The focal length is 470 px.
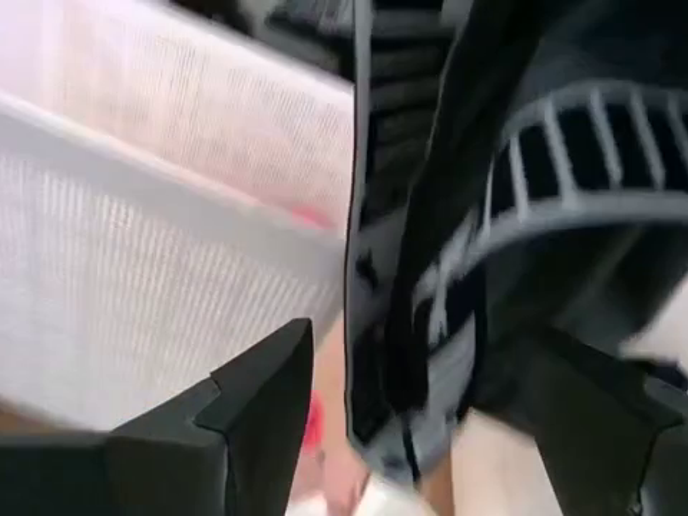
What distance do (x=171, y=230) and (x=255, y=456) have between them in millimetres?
153

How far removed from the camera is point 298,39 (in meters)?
0.912

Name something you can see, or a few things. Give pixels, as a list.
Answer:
- black-and-white striped garment (478, 245)

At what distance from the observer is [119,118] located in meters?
0.482

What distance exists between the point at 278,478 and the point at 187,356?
0.182 meters

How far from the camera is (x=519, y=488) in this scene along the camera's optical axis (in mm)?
301

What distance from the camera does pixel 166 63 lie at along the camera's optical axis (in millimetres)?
451

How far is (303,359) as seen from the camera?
92mm

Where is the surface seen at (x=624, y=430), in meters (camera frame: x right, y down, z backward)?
(0.040, 0.025, -0.063)

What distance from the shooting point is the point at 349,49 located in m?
0.886

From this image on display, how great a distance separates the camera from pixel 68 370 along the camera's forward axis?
26.9 centimetres

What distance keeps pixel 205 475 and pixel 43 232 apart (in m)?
0.207

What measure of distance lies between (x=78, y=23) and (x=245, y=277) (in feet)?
1.261

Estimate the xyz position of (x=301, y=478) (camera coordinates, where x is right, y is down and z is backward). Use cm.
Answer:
(-3.1, 16.6, -34.9)

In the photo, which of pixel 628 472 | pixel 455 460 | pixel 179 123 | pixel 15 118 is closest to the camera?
pixel 628 472

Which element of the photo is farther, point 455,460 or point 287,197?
point 287,197

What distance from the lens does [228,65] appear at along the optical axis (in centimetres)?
44.4
